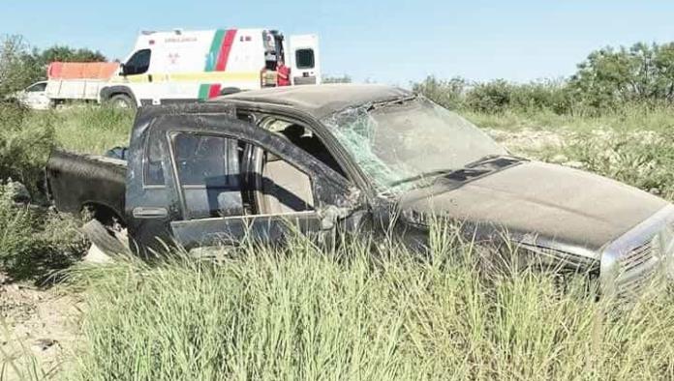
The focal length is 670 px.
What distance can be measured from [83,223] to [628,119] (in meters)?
13.5

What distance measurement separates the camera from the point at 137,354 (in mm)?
2689

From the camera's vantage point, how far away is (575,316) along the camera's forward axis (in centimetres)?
289

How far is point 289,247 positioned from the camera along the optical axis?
370cm

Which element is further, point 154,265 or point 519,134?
point 519,134

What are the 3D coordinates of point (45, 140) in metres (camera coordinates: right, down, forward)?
(-4.47, -0.77, 10.27)

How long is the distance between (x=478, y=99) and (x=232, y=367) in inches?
746

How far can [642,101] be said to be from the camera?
18.4m

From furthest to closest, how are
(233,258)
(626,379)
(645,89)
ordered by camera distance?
(645,89)
(233,258)
(626,379)

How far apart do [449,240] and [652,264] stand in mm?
1056

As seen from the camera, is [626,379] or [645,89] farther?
[645,89]

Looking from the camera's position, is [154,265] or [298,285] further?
[154,265]

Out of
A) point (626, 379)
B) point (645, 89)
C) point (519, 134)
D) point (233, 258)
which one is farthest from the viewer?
point (645, 89)

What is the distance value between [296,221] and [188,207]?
0.82 meters

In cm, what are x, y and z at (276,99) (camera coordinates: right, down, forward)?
(-40, -61, 446)

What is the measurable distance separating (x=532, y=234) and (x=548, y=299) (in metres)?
0.40

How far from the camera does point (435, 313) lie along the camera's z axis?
3078 mm

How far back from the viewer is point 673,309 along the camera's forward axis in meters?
3.01

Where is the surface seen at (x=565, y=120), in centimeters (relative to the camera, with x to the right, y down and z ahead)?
(562, -173, 1648)

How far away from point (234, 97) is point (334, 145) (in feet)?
3.43

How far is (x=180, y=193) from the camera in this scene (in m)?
4.21

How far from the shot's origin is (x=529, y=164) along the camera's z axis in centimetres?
457

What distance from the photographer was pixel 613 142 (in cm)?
957
